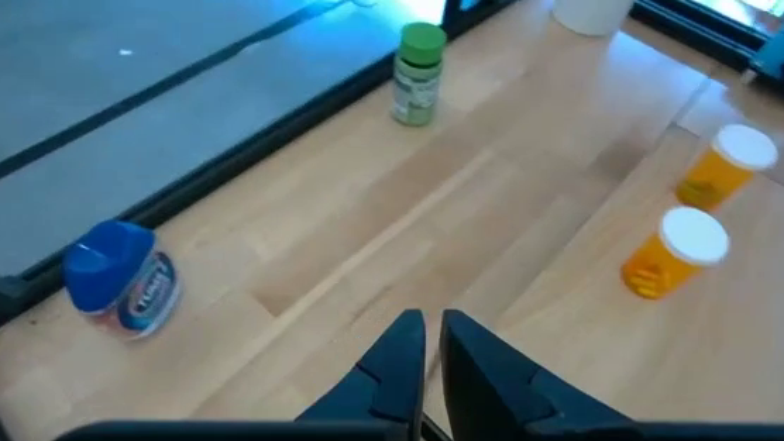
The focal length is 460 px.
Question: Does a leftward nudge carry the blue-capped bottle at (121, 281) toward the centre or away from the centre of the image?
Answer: away from the centre

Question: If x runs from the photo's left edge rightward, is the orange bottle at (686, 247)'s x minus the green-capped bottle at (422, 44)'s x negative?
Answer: no

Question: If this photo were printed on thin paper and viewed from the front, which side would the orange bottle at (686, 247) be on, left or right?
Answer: right

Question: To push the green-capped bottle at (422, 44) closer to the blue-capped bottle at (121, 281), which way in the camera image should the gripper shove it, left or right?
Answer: left

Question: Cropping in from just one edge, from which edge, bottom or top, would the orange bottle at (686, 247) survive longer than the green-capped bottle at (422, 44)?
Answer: top

